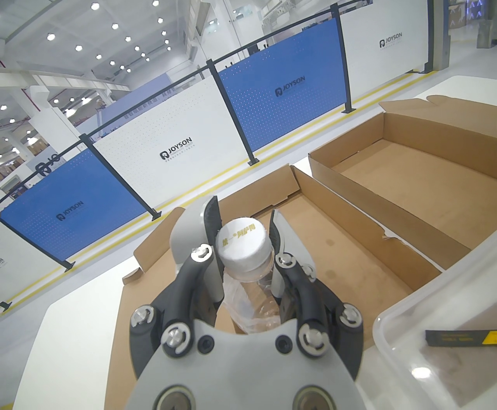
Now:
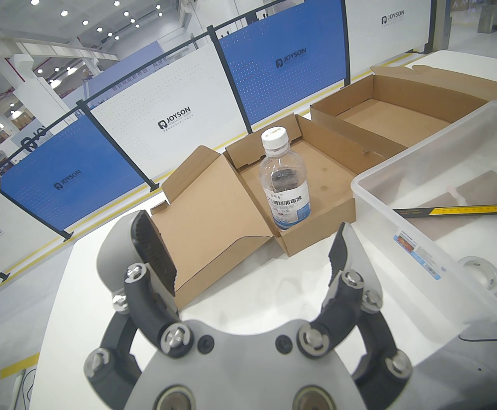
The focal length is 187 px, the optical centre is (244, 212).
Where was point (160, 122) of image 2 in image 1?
[162, 153]
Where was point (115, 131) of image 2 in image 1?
[118, 163]
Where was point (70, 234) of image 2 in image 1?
[71, 264]
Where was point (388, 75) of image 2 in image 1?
[402, 113]
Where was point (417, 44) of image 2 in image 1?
[417, 64]
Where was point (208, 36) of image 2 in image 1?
[208, 69]
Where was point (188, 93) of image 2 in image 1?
[190, 124]
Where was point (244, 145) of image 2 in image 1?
[230, 204]
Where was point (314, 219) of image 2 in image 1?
hidden
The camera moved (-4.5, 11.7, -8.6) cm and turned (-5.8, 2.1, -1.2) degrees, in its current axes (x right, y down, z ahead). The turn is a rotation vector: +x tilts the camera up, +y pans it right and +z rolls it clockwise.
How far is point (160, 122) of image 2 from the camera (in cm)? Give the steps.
In image 1: (162, 153)
Lens distortion: small
Without the rotation = (162, 153) rotated by (5.8, -2.1, 1.2) degrees = (152, 128)
Parallax in x = 152 - 160 = -8 px, too small to triangulate
Depth by eye: about 210.5 cm
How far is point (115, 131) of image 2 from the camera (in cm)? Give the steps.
In image 1: (118, 163)
Lens distortion: too large to triangulate
Depth by eye: about 202.5 cm
